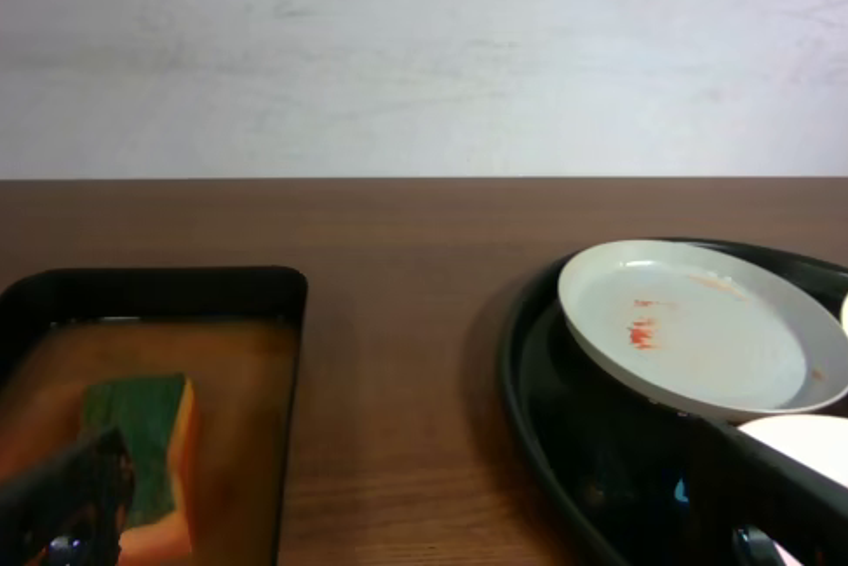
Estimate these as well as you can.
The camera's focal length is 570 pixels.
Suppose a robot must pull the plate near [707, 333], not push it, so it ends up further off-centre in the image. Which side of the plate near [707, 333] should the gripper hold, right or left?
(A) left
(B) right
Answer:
(B)
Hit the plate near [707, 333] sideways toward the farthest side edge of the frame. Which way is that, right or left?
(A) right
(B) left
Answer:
(B)
